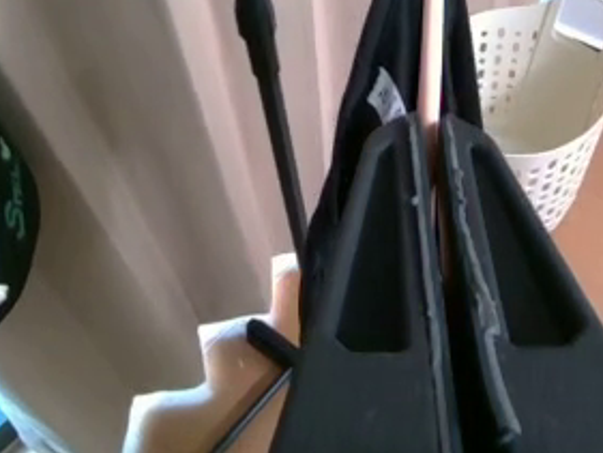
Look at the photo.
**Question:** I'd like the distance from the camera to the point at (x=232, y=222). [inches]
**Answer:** About 42.9 in

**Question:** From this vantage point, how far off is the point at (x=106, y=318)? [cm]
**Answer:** About 101.5 cm

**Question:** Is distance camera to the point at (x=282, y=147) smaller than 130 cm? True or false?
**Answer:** True

